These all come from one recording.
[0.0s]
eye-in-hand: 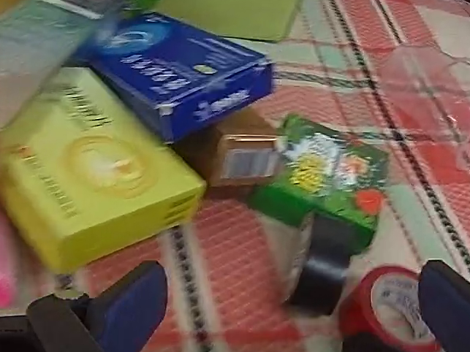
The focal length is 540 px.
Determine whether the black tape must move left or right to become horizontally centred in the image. Left
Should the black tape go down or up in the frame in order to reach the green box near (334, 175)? Up
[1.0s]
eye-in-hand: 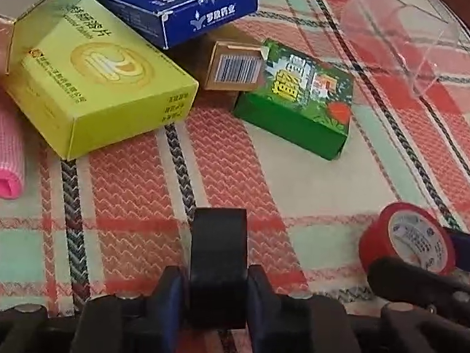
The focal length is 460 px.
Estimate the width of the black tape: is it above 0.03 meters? No
